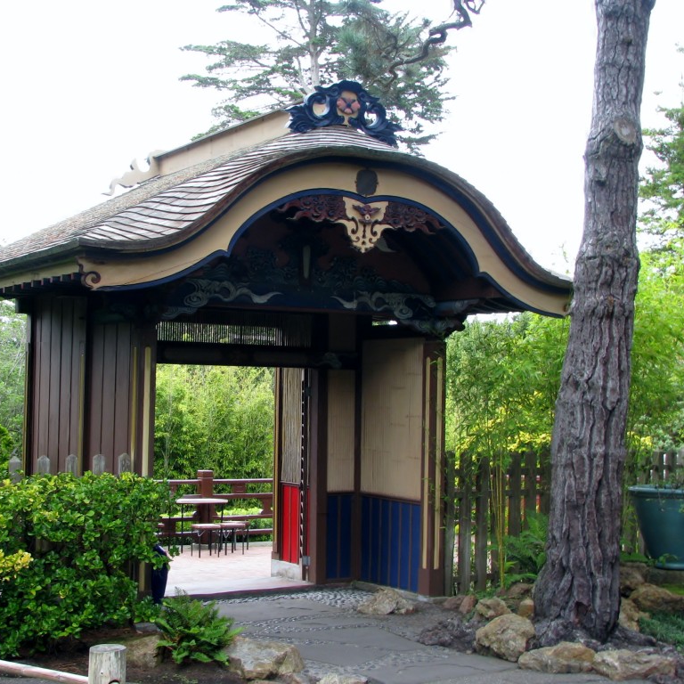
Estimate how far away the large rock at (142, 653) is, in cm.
675.8
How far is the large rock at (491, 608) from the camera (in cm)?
808.6
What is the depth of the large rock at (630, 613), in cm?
809.4
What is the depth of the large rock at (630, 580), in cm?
885.9
